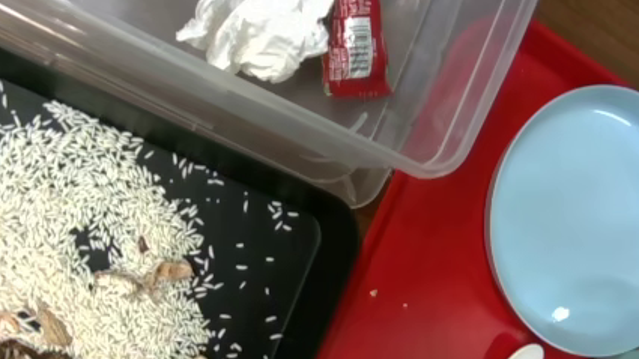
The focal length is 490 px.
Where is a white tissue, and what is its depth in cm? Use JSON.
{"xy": [257, 27], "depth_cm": 25.9}
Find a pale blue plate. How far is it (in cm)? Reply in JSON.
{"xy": [597, 230], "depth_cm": 35.3}
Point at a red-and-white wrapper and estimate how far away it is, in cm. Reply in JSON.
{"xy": [354, 60], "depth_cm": 27.8}
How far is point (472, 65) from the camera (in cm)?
23.1
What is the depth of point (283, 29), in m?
0.259
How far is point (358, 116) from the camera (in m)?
0.301
